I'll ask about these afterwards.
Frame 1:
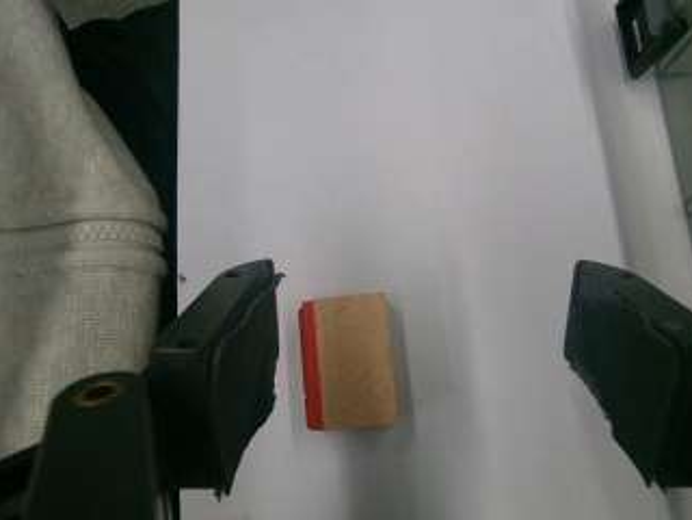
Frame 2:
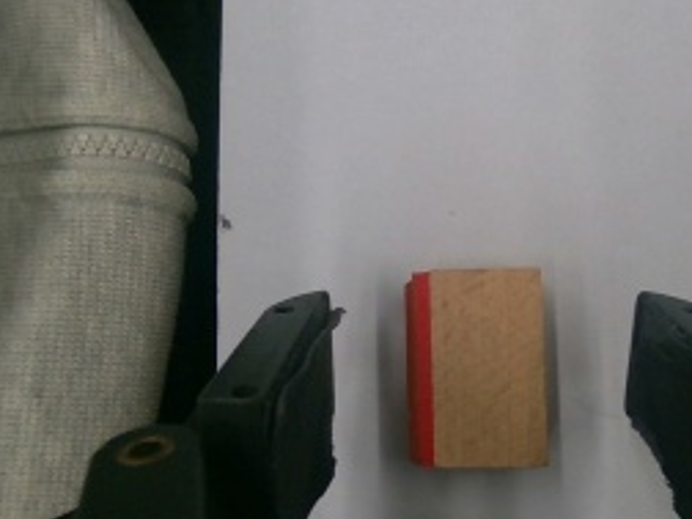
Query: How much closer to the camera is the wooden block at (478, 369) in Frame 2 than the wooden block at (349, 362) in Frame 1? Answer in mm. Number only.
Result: 22
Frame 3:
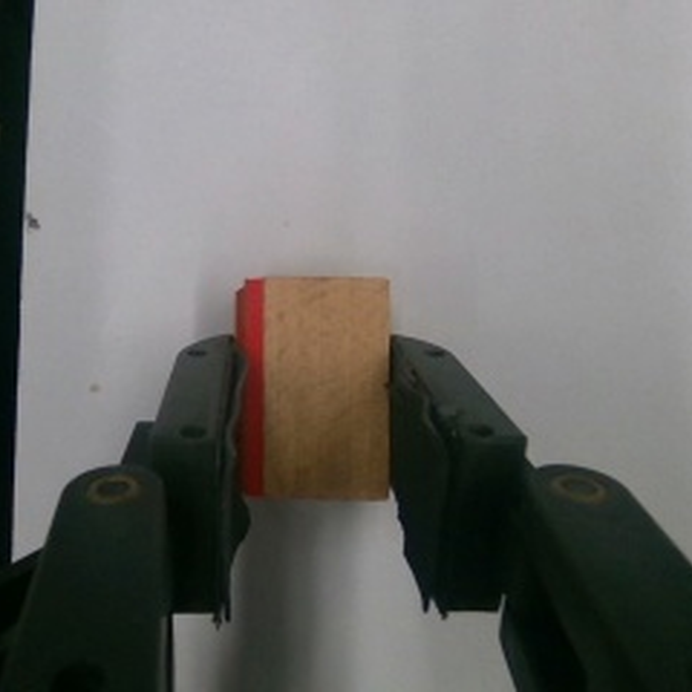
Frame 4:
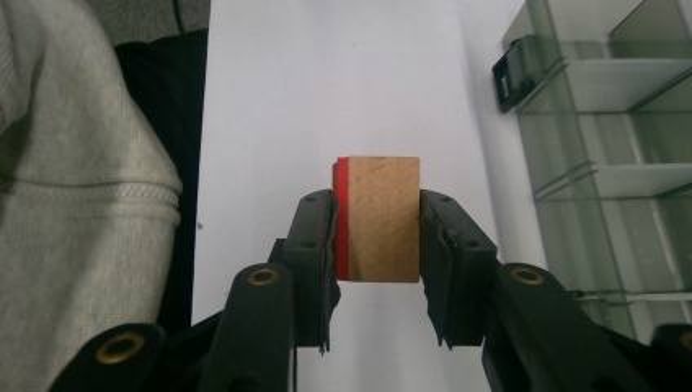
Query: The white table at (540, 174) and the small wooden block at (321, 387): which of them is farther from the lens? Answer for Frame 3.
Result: white table
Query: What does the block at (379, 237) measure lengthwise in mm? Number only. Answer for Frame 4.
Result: 31
